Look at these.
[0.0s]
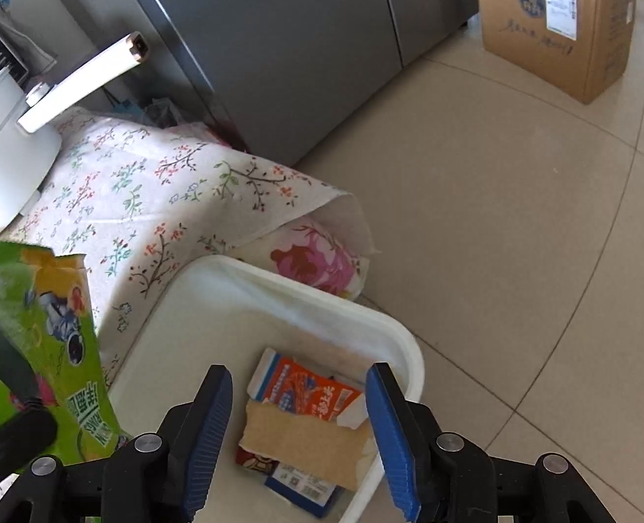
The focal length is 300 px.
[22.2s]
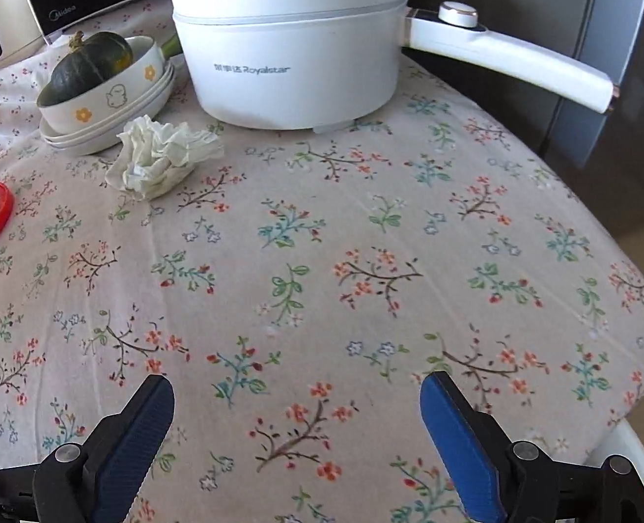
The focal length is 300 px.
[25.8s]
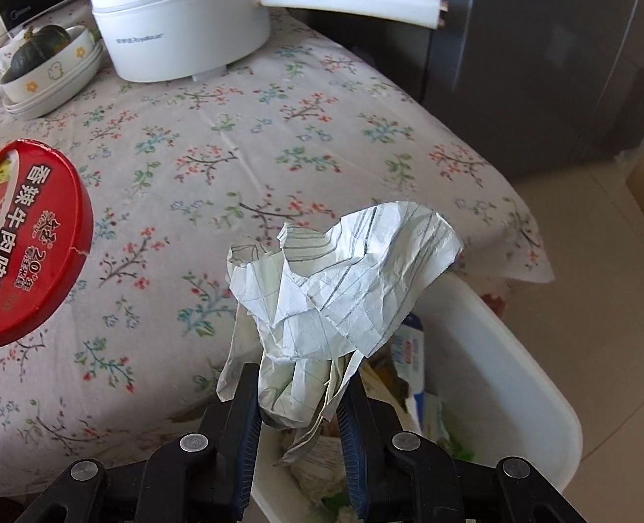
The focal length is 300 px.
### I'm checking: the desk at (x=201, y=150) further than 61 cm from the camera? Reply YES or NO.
NO

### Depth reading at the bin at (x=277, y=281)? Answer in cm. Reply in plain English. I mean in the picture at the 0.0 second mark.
About 26.1 cm.

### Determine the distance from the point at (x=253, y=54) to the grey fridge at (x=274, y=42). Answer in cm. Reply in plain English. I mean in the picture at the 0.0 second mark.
Best guess: 4.0 cm.

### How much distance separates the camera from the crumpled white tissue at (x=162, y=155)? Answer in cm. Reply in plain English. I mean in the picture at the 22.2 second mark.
Roughly 24.5 cm from the viewpoint.

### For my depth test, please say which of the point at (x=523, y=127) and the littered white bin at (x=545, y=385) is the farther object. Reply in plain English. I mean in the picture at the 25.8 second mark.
The point at (x=523, y=127), by depth.

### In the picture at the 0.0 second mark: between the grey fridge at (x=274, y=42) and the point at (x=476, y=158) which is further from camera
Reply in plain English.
It's the point at (x=476, y=158).

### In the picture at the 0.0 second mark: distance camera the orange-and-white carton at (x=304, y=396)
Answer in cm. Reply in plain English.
39.8 cm from the camera.

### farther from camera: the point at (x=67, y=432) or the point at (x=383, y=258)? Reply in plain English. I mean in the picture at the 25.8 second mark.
The point at (x=67, y=432), it's more distant.

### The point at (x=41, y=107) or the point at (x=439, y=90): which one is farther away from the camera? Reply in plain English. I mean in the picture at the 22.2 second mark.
Probably the point at (x=439, y=90).

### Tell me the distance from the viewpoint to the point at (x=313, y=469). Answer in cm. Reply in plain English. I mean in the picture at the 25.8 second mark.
About 31.6 cm from the camera.

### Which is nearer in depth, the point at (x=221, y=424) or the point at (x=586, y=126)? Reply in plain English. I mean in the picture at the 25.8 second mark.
The point at (x=221, y=424).

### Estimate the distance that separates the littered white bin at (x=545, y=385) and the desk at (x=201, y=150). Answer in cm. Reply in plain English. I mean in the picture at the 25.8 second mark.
Just about 35.5 cm.

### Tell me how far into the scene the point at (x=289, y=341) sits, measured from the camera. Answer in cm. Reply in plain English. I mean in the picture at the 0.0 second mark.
40.8 cm, roughly.

